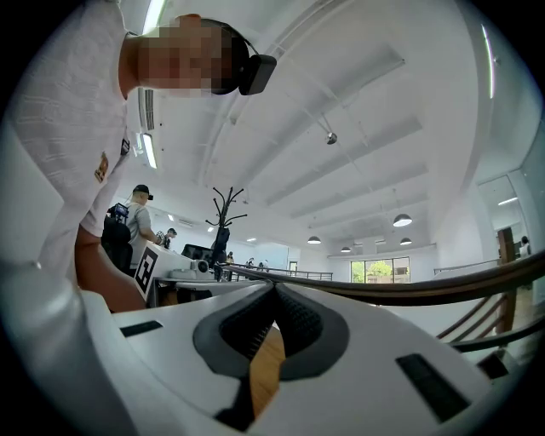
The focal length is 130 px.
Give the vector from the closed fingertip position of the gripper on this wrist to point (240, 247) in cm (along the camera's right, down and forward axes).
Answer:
(-192.5, 157.3, 728.2)

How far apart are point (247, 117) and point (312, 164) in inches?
97.85

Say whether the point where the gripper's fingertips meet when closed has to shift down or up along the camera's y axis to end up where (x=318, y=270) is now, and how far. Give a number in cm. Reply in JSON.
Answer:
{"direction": "down", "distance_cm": 292.2}

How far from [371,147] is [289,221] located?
18.108 feet

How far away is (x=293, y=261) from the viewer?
7250 millimetres

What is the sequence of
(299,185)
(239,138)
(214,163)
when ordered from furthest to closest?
(299,185), (214,163), (239,138)

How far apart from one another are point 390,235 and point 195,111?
10.366 metres

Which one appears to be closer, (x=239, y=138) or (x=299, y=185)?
(x=239, y=138)

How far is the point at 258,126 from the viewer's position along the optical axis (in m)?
2.873

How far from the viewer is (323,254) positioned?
24.413ft

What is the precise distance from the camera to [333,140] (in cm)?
201.5

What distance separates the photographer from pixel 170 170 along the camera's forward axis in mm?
4380

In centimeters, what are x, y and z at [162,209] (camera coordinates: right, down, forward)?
(-681.1, -60.9, 647.6)

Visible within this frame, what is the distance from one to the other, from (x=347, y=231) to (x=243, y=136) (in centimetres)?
732.5

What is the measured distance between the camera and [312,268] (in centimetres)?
711.5

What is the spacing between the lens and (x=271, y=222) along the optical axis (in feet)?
24.081

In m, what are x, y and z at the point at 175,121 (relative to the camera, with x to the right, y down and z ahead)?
(-2.701, -2.731, 2.542)

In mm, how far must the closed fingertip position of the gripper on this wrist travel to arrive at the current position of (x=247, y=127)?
3771

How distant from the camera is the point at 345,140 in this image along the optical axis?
2.939 metres

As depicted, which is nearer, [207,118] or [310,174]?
[207,118]

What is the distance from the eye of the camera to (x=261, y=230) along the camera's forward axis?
7.190 meters

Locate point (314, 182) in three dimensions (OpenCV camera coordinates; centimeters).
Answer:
(159.7, -144.0, 477.3)

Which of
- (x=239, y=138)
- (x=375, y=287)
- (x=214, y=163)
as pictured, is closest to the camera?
(x=375, y=287)

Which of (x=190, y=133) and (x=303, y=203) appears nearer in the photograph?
(x=190, y=133)

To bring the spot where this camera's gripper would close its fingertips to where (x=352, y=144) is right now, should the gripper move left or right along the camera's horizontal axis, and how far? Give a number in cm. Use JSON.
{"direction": "right", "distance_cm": 224.8}

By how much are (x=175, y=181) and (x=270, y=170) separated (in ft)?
14.688

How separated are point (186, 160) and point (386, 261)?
36.570 ft
